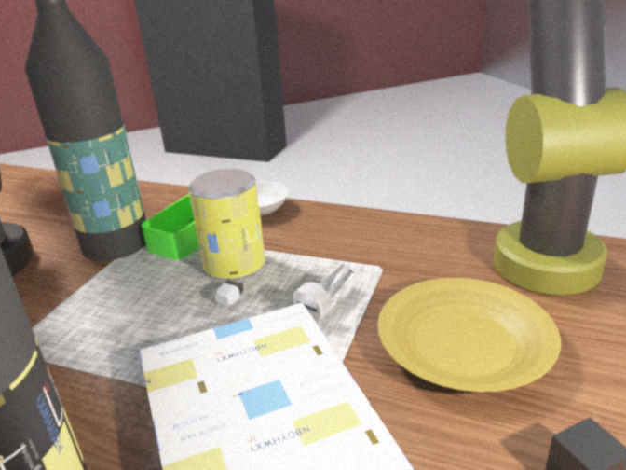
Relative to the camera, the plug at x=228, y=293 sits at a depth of 586 millimetres.
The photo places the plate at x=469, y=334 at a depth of 528 millimetres.
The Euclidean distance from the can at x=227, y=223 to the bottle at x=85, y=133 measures 189 millimetres.
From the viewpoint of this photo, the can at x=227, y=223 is 597 millimetres away.
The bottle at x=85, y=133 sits 613 millimetres from the camera.
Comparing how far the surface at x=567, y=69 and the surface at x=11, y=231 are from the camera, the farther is the surface at x=11, y=231.
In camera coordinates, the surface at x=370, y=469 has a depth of 382 millimetres.
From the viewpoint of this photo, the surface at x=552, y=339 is 493 millimetres away.
